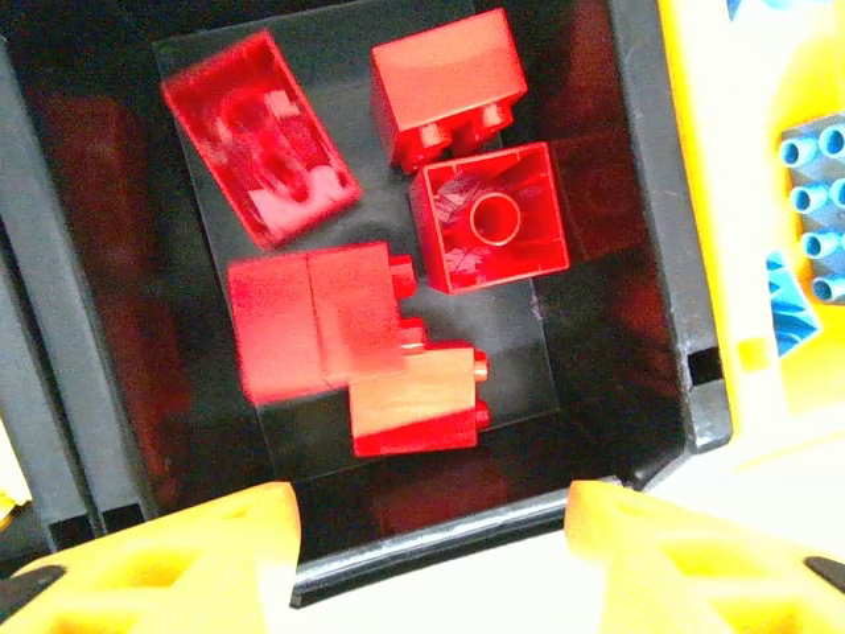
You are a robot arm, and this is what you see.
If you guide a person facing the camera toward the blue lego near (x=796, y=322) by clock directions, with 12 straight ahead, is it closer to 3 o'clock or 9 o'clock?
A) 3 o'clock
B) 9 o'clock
B) 9 o'clock
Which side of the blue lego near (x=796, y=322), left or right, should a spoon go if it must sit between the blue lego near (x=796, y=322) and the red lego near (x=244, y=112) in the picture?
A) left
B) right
A) left
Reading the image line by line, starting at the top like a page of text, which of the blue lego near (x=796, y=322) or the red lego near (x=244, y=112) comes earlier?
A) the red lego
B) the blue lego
A) the red lego
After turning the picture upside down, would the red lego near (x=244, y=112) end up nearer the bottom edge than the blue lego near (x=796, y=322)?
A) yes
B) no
A) yes
